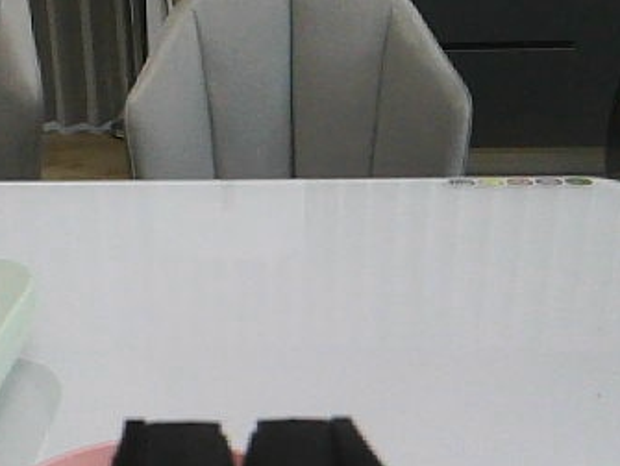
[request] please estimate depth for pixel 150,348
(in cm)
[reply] 58.5
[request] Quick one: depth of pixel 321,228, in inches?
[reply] 31.8
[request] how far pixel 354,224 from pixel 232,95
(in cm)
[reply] 56.8
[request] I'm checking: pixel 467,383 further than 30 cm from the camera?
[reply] yes
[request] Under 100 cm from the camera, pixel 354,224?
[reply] yes
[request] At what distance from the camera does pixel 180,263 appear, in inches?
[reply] 28.4
